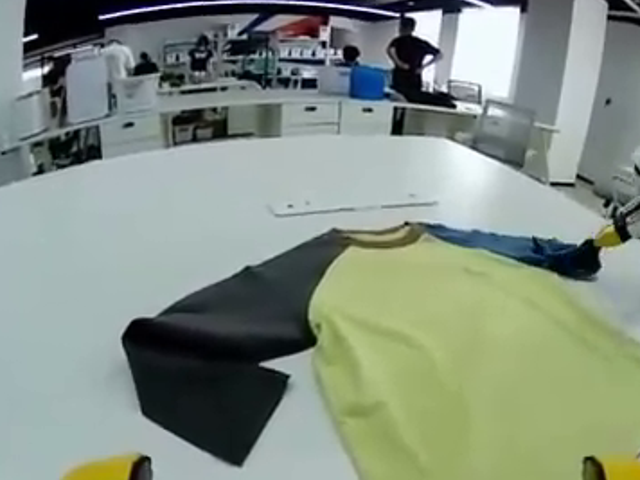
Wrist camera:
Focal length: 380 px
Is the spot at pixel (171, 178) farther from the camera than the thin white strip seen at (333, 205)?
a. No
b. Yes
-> b. Yes
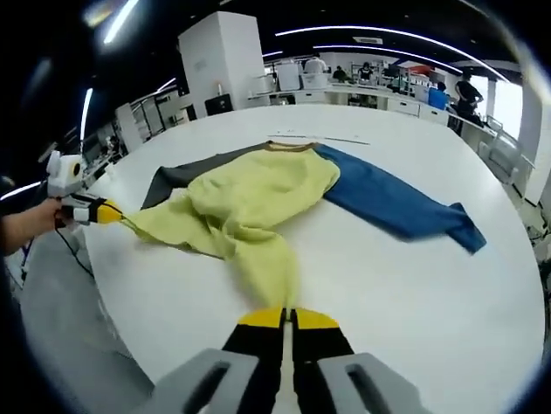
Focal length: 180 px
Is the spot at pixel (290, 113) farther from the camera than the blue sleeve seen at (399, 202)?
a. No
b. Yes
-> b. Yes
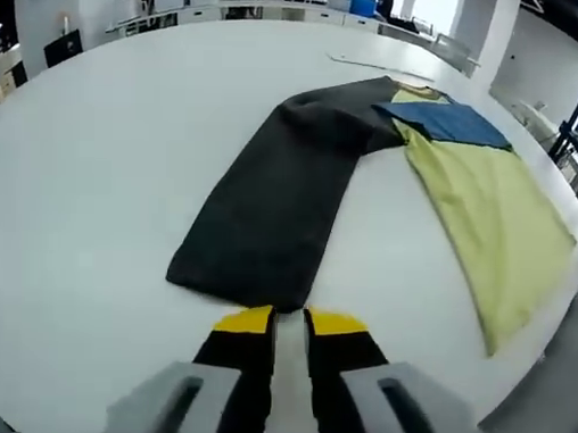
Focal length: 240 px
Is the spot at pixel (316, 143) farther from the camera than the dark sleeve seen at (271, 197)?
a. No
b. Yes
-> b. Yes
